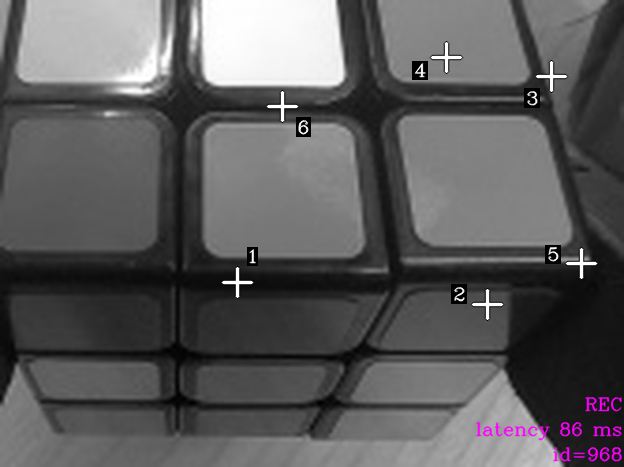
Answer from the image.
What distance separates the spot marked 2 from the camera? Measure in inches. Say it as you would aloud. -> three inches
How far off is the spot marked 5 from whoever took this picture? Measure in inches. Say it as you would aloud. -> three inches
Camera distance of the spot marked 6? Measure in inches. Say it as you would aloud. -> three inches
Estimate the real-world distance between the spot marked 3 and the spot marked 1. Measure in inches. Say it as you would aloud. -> eight inches
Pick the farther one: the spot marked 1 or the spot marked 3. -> the spot marked 3
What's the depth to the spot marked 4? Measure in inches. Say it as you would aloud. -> three inches
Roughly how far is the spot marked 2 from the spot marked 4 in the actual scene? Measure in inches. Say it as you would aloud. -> one inch
